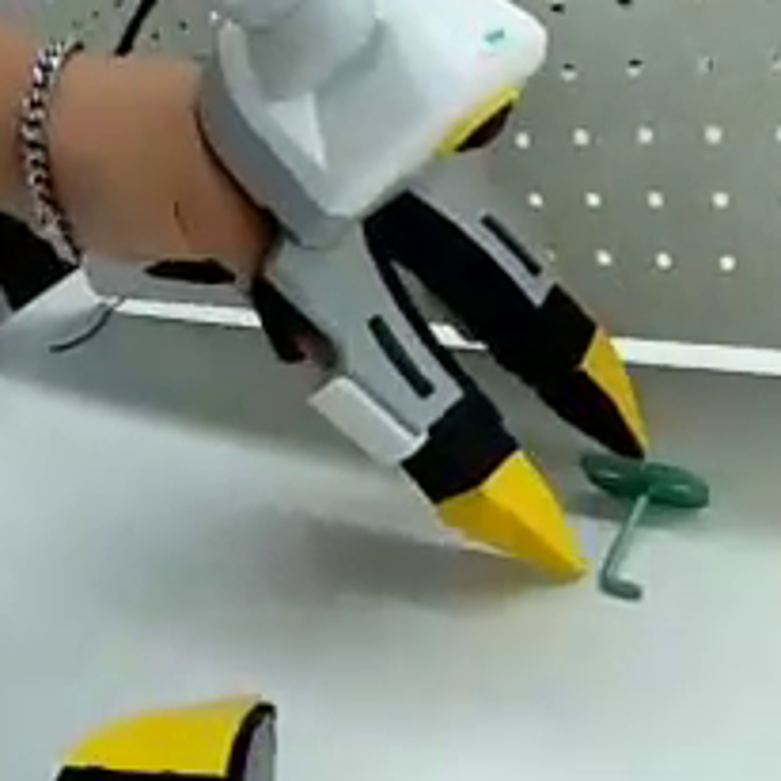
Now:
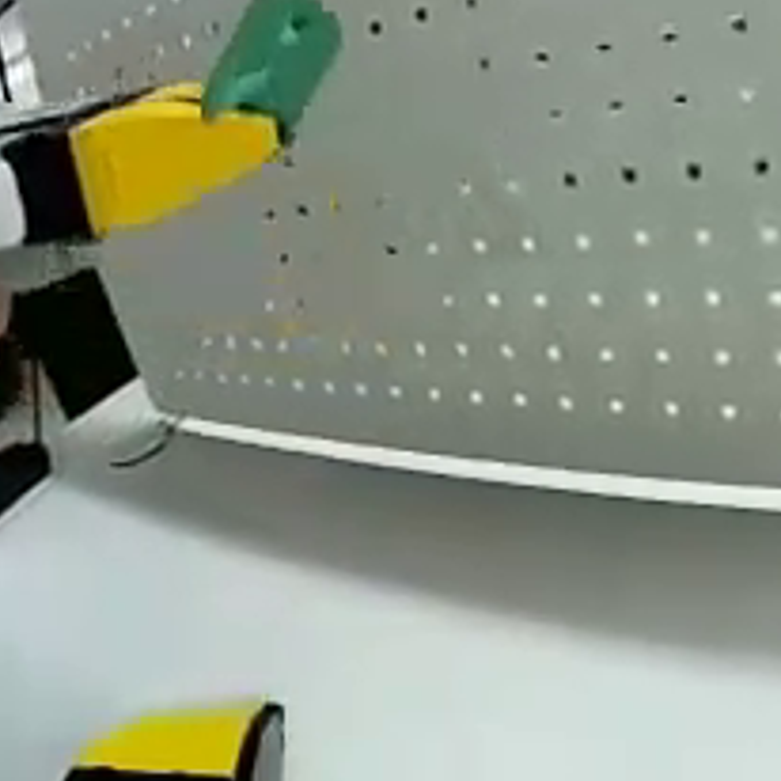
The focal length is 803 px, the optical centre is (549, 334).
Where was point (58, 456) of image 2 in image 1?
out of view
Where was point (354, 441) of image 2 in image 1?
hidden
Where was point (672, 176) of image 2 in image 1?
[603, 6]
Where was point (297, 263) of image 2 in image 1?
hidden
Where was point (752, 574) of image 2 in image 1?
[698, 434]
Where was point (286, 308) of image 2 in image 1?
hidden
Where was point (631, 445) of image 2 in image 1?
hidden
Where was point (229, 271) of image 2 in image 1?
hidden
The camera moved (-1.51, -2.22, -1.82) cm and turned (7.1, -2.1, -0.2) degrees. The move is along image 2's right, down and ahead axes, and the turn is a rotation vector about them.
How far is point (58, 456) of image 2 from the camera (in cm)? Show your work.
Match in image 1: out of view, so can't triangulate
Depth: about 56.9 cm
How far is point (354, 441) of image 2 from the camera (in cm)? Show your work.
Match in image 1: hidden, so can't triangulate
Depth: about 46.1 cm
